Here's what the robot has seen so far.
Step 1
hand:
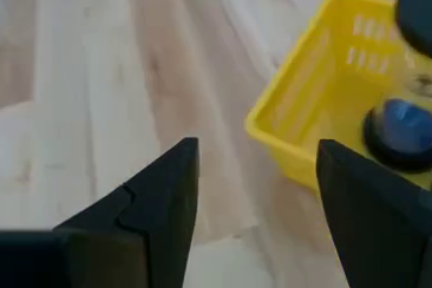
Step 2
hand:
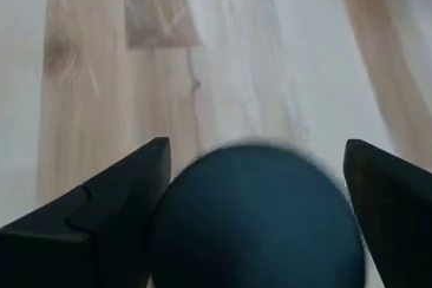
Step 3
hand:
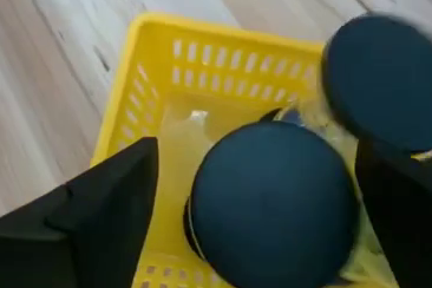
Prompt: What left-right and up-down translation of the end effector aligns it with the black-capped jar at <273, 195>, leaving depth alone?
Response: 0.3 centimetres right / 0.5 centimetres down

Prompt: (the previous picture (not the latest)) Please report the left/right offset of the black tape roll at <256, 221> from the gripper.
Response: 0.4 centimetres left

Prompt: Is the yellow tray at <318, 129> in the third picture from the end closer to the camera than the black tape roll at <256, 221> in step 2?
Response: no

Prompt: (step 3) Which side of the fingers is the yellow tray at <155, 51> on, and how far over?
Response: 4.2 centimetres left

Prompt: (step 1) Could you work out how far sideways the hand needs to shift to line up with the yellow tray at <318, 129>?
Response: 4.8 centimetres right

